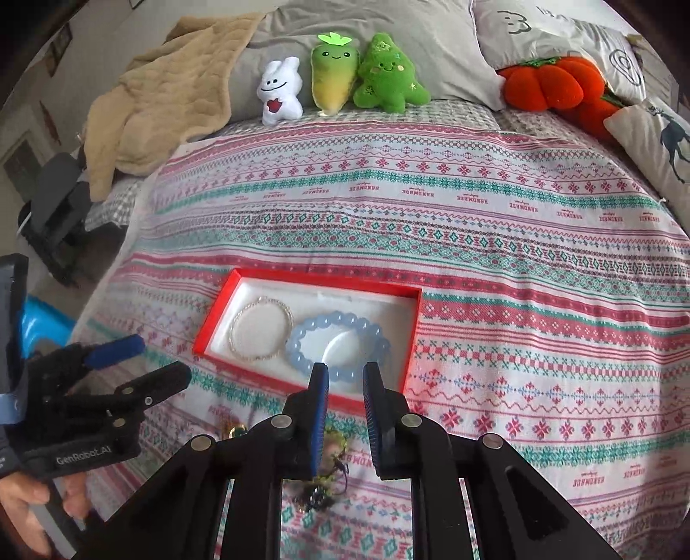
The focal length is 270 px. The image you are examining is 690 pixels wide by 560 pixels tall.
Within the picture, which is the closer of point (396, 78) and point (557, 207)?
point (557, 207)

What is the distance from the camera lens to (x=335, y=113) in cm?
49.2

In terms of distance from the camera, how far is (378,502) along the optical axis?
0.159 metres

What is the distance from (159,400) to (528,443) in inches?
10.33

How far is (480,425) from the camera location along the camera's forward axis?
172 millimetres

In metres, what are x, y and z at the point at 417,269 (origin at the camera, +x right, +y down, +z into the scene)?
(0.068, -0.032, 0.248)

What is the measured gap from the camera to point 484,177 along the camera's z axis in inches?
11.35

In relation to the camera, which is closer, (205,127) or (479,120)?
(479,120)

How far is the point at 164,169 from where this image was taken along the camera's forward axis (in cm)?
49.1

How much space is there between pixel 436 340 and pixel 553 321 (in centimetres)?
12.1

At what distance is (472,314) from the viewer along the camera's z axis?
0.727ft

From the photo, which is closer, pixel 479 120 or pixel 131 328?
pixel 131 328

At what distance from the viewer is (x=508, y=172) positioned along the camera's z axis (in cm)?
28.0

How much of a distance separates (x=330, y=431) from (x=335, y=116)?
58.5 centimetres

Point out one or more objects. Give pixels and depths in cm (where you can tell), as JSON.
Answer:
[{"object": "blue bead bracelet", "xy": [337, 345]}, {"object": "orange pumpkin cushion", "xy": [556, 86]}, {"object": "red box", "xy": [216, 317], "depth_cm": 22.4}, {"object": "pearl bracelet", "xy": [260, 328]}, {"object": "beige blanket", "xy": [160, 99]}]

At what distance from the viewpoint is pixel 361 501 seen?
0.530ft

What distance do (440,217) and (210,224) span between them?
0.312m

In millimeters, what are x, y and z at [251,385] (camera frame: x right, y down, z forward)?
(-89, 78, 230)
